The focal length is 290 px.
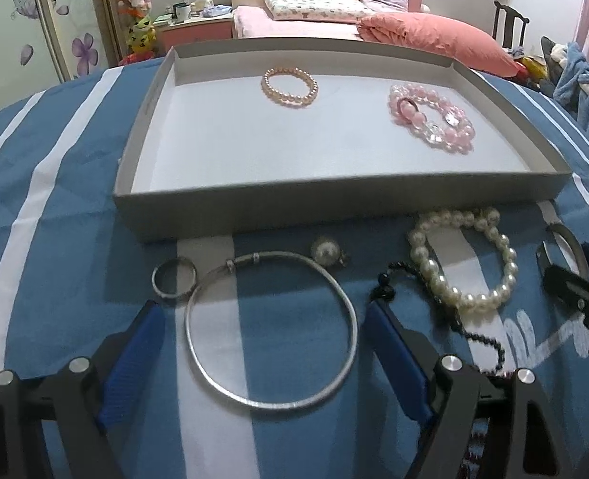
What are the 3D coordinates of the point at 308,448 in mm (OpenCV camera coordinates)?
(7, 77, 89)

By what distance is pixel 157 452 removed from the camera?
0.080 meters

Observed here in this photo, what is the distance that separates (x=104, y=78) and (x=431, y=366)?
0.393 m

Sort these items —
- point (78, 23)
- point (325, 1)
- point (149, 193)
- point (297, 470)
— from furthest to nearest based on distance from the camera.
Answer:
1. point (325, 1)
2. point (78, 23)
3. point (149, 193)
4. point (297, 470)

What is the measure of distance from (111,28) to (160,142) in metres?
2.122

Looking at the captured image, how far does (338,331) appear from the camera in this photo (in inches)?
4.59

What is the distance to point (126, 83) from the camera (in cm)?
23.9

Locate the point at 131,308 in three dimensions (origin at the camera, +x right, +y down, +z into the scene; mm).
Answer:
(-71, 31, 113)

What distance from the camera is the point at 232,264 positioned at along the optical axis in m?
0.127

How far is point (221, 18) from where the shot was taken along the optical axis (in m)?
1.337

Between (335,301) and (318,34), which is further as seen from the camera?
(318,34)

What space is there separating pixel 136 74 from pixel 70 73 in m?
1.307

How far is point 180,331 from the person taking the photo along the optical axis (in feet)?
0.362

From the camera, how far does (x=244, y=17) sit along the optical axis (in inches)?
52.57

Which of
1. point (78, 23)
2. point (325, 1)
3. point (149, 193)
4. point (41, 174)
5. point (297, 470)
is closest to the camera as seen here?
point (297, 470)

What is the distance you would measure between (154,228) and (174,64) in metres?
0.192

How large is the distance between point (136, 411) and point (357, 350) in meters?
0.093

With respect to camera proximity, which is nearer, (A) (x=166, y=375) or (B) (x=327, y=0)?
(A) (x=166, y=375)

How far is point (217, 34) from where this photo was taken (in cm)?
141.5

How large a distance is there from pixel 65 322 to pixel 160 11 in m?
2.186

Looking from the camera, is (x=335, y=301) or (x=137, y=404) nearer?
(x=137, y=404)

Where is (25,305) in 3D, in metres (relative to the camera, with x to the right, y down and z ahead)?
(-0.139, 0.037, 0.102)

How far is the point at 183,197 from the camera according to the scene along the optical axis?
0.363 ft
